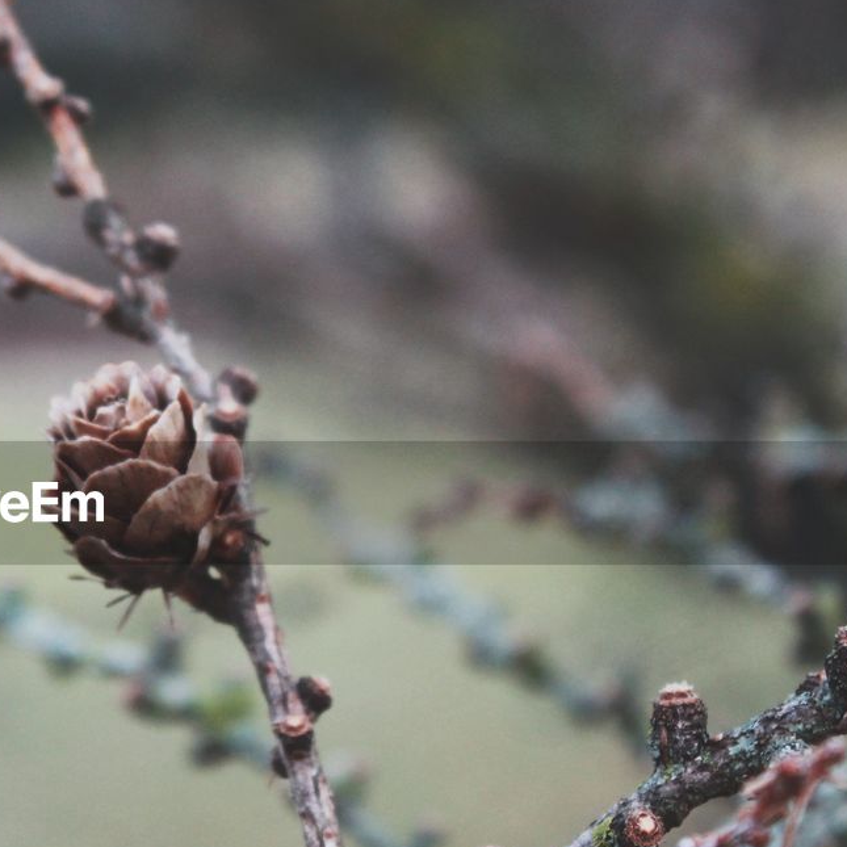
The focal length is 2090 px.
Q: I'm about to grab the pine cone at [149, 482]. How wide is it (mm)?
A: Approximately 21 mm.
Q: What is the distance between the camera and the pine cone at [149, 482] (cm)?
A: I'd say 22.5 cm.
